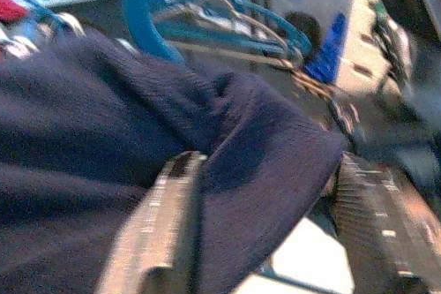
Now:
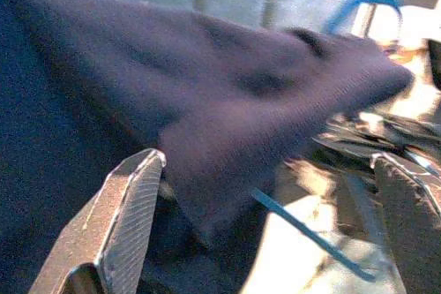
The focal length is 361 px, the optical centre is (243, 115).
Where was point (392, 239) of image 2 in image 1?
on the gripper
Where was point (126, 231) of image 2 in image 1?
on the gripper
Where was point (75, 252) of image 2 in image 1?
on the gripper
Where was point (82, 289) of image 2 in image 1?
on the gripper
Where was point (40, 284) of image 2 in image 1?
on the gripper
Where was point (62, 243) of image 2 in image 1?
on the gripper
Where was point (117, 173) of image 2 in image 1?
on the gripper
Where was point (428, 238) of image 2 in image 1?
on the gripper
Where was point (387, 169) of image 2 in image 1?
on the gripper
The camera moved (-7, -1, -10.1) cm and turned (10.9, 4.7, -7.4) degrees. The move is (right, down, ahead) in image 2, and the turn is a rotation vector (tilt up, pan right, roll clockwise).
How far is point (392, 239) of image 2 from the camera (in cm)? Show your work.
In image 1: it moves with the camera, so can't triangulate
Depth ≈ 9.8 cm
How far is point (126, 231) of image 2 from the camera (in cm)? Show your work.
In image 1: it moves with the camera, so can't triangulate
Depth ≈ 7.7 cm
